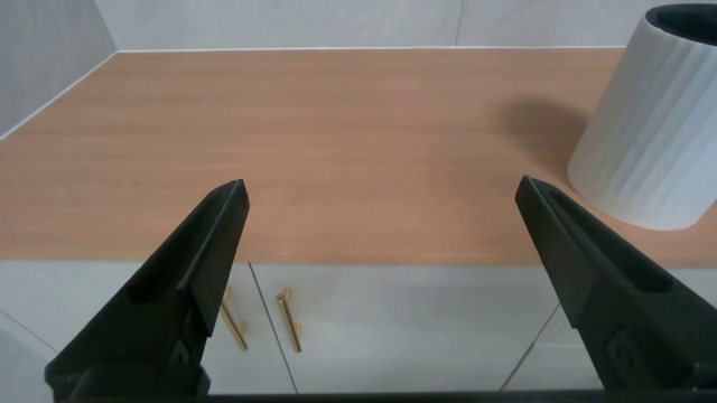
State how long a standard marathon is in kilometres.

A standard marathon is 42.195 kilometres long.

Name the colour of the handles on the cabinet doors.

The cabinet handles are gold-coloured.

dist the holder at (657, 122) to point (709, 273) (centimeters)? Answer in a sentence.

Point (709, 273) lies at a distance from the holder at (657, 122) of about 19 centimeters.

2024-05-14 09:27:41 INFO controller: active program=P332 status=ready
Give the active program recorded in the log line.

P332

How far does point (254, 73) lie from the point of view of this shot (centimeters)? Answer in a sentence.

From where the picture was taken, point (254, 73) is about 67 centimeters away.

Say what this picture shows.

It shows a robot gripper's two black fingers in front of a wood-look countertop with a ribbed container standing on it.

Depth of the holder at (657, 122) from the viewer (centimeters)? Answer in a sentence.

The depth of the holder at (657, 122) is 31 centimeters.

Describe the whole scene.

Two black gripper fingers reach in from the bottom of the view towards a mostly empty, light brown countertop. A white ribbed container stands at the right, casting a soft shadow on the surface. Pale walls rise behind the counter, and white cabinet doors with slim metal handles sit below it.

